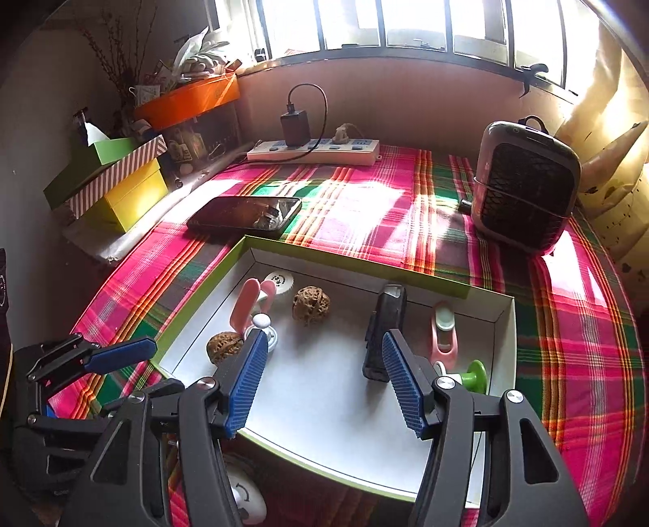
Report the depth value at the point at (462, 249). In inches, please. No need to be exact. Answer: 9 in
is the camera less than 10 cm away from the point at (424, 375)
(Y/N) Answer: Y
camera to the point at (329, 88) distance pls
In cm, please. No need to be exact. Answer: 45 cm
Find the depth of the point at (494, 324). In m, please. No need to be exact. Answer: 0.17 m
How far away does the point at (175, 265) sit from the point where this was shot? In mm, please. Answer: 277 mm
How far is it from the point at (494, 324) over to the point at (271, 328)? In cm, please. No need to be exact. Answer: 18 cm
